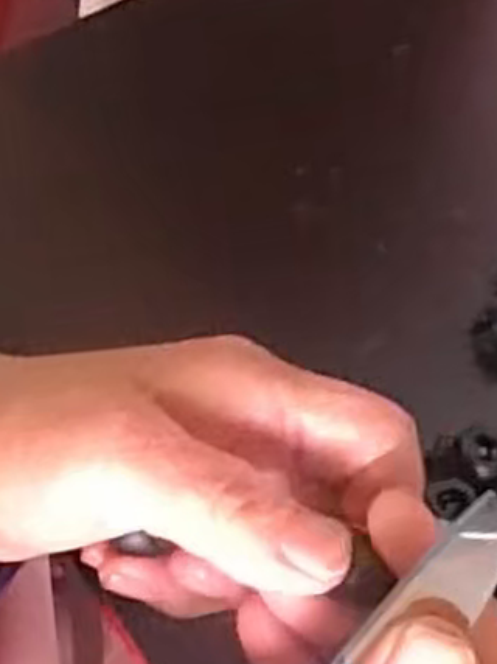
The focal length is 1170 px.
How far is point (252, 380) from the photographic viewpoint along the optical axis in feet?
0.856

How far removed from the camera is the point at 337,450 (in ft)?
0.876

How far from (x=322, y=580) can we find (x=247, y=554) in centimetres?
1.7

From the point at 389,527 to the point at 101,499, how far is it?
0.205 feet

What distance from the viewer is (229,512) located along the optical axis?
0.237 meters

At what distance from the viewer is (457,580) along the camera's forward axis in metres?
0.228

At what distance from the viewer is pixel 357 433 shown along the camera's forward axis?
26.5 centimetres

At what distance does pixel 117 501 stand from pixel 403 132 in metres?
0.220

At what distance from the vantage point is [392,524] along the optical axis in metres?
0.253

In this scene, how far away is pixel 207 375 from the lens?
25.8 cm

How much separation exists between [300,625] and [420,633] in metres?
0.049

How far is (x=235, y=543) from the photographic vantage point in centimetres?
24.0

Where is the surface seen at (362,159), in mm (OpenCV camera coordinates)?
(38, -57, 416)

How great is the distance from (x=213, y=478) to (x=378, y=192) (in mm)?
196

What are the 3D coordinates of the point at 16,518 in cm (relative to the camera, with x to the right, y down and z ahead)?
(-4.9, 4.0, 24.4)

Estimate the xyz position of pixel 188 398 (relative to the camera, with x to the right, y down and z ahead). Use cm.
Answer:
(-1.3, 1.5, 25.5)

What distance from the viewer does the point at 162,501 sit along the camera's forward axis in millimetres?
236
